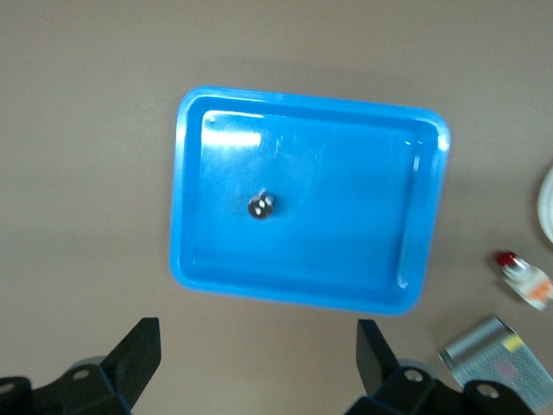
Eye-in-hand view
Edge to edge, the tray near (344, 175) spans 0.33 m.
